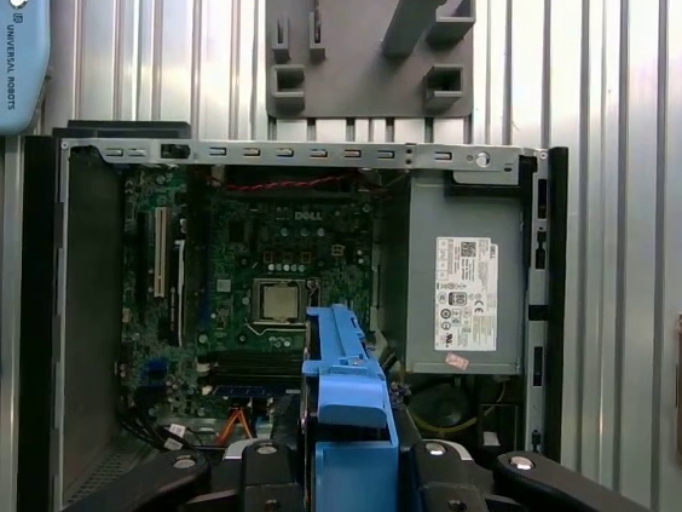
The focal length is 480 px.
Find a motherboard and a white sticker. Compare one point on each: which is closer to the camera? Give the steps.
Motherboard: pixel (227, 260), depth ≈ 46.8 cm
White sticker: pixel (466, 260), depth ≈ 32.7 cm
Depths: 32.7 < 46.8
Closer to the camera: white sticker
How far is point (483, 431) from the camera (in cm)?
33.3
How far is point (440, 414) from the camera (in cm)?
47.2
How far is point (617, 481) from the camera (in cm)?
48.4
